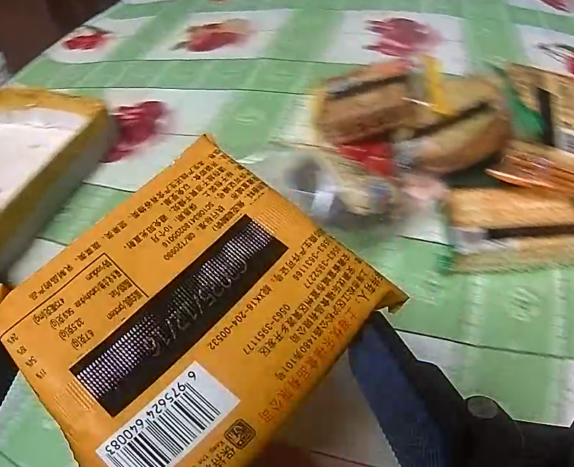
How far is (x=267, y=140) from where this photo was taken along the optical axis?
0.323 m

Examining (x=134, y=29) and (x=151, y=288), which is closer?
(x=151, y=288)

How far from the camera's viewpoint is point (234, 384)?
0.094m

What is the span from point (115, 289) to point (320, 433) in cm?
12.7

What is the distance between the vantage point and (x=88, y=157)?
1.033 feet

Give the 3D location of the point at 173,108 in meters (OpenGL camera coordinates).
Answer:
(-0.097, 0.108, -0.371)

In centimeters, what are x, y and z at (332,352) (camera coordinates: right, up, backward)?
(1.1, -2.8, -10.3)

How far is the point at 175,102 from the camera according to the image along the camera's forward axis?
37.7 cm

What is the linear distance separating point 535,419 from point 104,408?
186 millimetres

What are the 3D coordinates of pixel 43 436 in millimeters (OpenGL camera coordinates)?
(-114, -106, -184)

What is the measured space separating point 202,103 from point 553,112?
0.924 feet

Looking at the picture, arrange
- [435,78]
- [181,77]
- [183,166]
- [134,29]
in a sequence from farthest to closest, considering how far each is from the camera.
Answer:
[134,29] → [181,77] → [435,78] → [183,166]

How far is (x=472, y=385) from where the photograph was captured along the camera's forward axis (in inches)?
7.51

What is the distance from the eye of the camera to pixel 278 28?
460 millimetres

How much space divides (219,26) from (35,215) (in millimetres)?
331

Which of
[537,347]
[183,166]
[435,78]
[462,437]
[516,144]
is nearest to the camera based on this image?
[462,437]

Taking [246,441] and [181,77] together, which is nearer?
[246,441]

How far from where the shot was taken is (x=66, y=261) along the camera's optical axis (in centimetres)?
9.9

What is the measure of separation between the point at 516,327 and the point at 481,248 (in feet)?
0.147

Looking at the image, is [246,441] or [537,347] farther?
[537,347]

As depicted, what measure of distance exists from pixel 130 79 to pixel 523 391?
0.432 metres

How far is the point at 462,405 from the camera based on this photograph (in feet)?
0.268

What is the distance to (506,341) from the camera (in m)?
0.202
